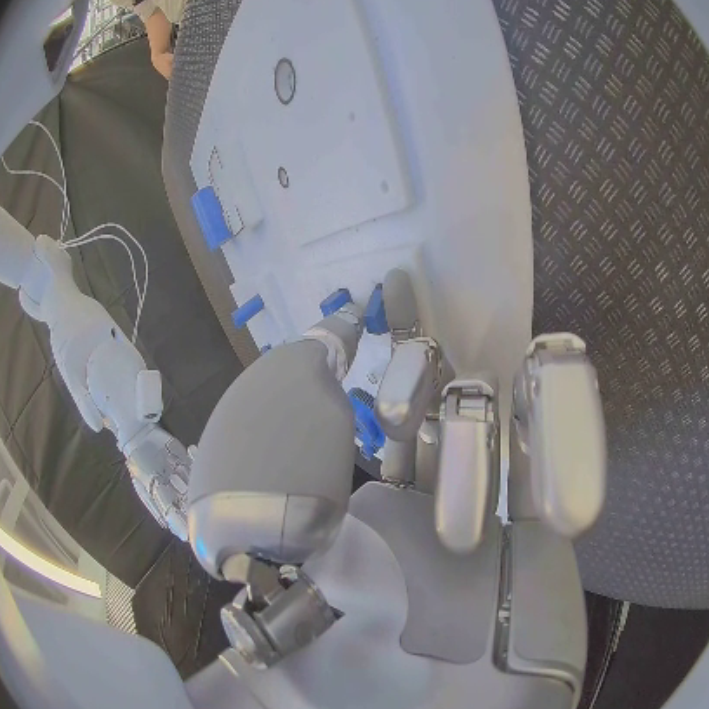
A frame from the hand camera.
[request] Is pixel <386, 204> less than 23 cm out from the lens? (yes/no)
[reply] yes
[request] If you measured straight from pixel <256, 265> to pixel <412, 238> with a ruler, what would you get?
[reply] 20.3 cm
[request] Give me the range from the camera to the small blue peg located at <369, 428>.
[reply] 21.3 cm
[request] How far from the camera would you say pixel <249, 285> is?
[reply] 28.5 cm
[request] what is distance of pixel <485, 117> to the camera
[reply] 6.1 cm
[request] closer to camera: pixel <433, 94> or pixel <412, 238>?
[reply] pixel <433, 94>
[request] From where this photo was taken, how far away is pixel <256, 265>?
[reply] 25.0 cm
